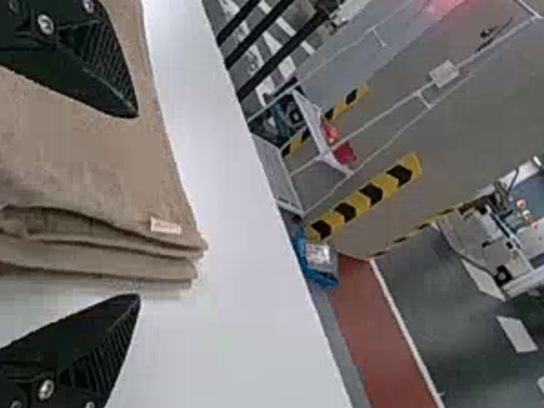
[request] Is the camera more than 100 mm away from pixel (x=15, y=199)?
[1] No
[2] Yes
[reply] 2
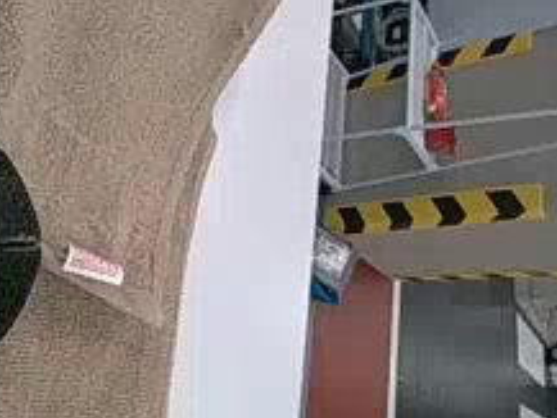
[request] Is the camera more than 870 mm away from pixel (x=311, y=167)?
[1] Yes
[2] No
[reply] 2
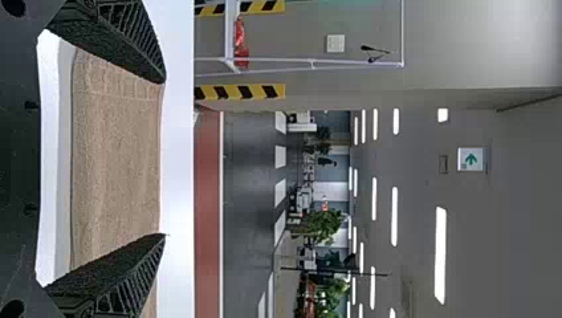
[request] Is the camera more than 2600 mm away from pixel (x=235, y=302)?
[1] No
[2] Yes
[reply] 2
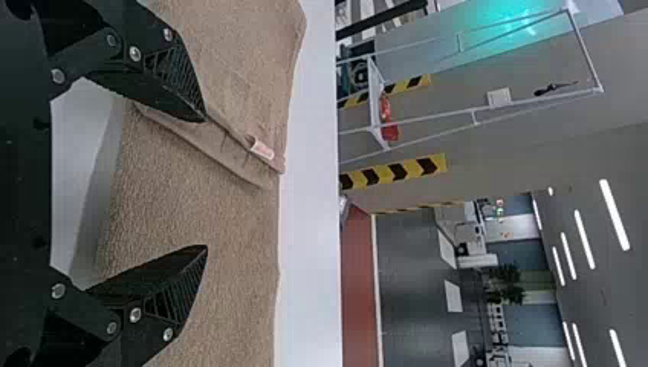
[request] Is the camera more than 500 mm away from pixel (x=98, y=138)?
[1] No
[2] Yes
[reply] 1
